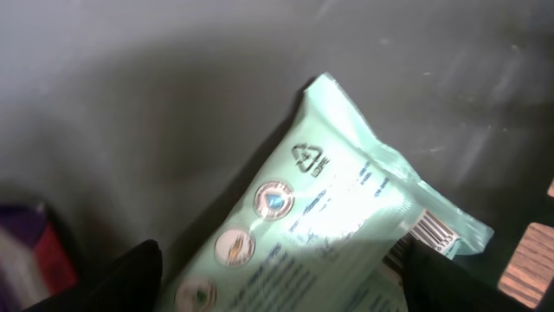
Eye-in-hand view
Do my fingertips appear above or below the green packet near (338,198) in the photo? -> below
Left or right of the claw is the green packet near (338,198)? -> right
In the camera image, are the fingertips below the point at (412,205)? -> yes
